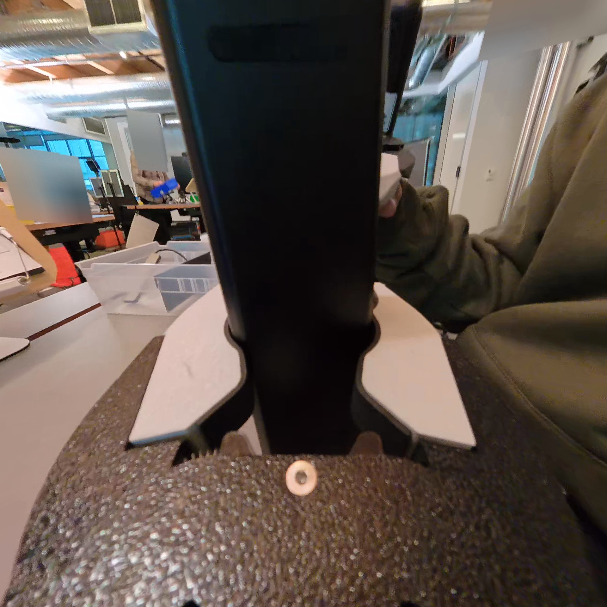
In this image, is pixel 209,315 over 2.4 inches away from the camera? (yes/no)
Yes.
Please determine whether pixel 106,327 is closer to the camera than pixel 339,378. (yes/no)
No.
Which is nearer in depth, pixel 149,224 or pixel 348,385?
Pixel 348,385, it seems.
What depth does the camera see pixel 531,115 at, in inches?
That's 114.6 inches.
